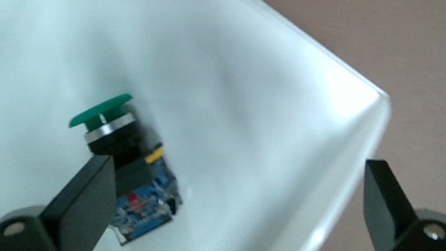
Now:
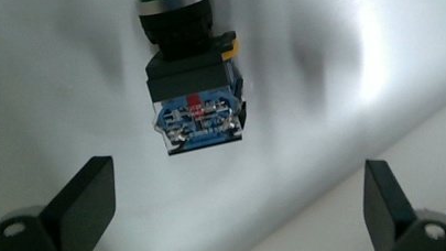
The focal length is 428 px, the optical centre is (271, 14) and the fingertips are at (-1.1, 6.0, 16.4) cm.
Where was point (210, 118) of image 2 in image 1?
[146, 209]
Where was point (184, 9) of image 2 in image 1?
[115, 132]
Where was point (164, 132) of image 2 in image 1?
[116, 228]
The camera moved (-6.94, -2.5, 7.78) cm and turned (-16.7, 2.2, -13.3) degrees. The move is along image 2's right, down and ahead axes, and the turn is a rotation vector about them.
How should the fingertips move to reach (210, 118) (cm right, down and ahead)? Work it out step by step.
Match in image 1: (146, 209)
Lens distortion: small
Without the rotation = (146, 209) rotated by (16.7, -2.2, 13.3) degrees = (113, 42)
Disparity in x = 113 - 210 = -97 px
Pixels from centre = 113 - 271 = -158 px
Depth = (focal length * move right - pixels from centre * move ahead) / disparity = (428 * (-6.94) - (-158) * 7.78) / (-97) = (-2970.32 - (-1229.24)) / (-97) = -1741.08 / (-97) = 17.9 cm
Right of the camera = (x - centre x) * depth / focal length = (210 - 271) * 17.9 / 428 = -2.6 cm
Down from the camera = (y - centre y) * depth / focal length = (118 - 14) * 17.9 / 428 = 4.3 cm
From the fingertips = (right, down, depth) - fingertips = (-2.6, 4.3, 17.9) - (-1.1, 6.0, 16.4) = (-1.5, -1.7, 1.5) cm
Is that point where the fingertips would close? no
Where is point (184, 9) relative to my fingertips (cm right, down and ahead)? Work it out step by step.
Match in image 1: (115, 132)
Lens distortion: small
Without the rotation = (115, 132) rotated by (16.7, -2.2, 13.3) degrees = (92, -34)
Disparity in x = 92 - 184 = -92 px
Pixels from centre = 92 - 271 = -179 px
Depth = (focal length * move right - pixels from centre * move ahead) / disparity = (428 * (-6.94) - (-179) * 7.78) / (-92) = (-2970.32 - (-1392.62)) / (-92) = -1577.7 / (-92) = 17.1 cm
Right of the camera = (x - centre x) * depth / focal length = (184 - 271) * 17.1 / 428 = -3.5 cm
Down from the camera = (y - centre y) * depth / focal length = (9 - 14) * 17.1 / 428 = -0.2 cm
From the fingertips = (right, down, depth) - fingertips = (-3.5, -0.2, 17.1) - (-1.1, 6.0, 16.4) = (-2.4, -6.2, 0.7) cm
Is that point where the fingertips would close? no
